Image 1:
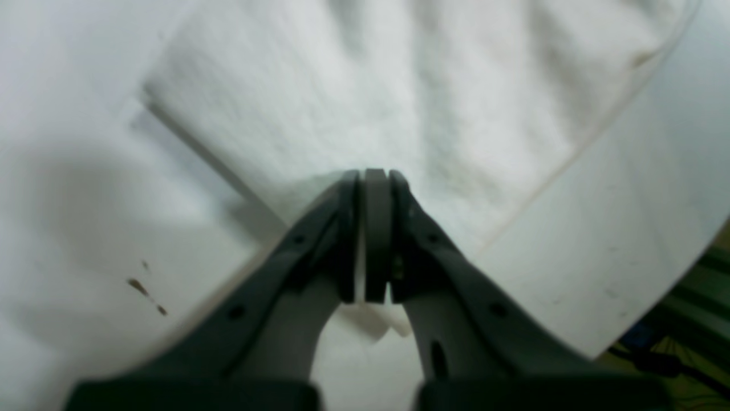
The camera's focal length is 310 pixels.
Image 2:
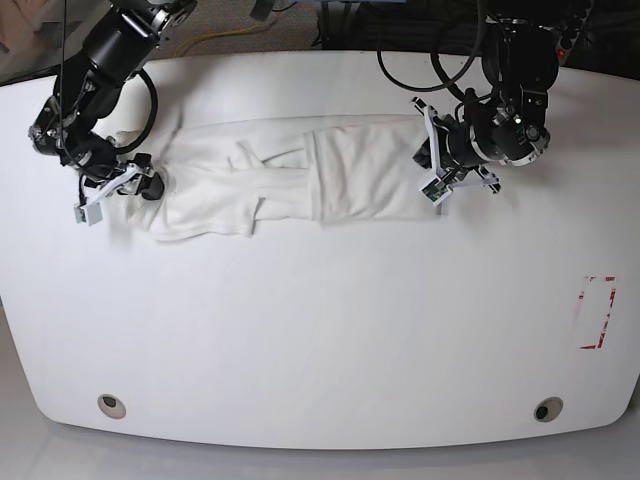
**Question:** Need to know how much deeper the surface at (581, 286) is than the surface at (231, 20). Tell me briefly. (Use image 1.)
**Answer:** Estimated 2.7 centimetres.

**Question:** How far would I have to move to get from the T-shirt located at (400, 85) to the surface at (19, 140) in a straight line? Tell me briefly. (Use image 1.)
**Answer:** Somewhere around 17.5 centimetres.

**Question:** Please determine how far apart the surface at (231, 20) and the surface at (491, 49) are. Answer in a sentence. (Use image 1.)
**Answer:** I'd say 11.2 centimetres.

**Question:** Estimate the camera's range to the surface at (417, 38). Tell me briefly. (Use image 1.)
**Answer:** Looks like 13.4 centimetres.

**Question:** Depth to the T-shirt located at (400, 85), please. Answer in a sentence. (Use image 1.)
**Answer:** The T-shirt located at (400, 85) sits about 13.7 centimetres away.

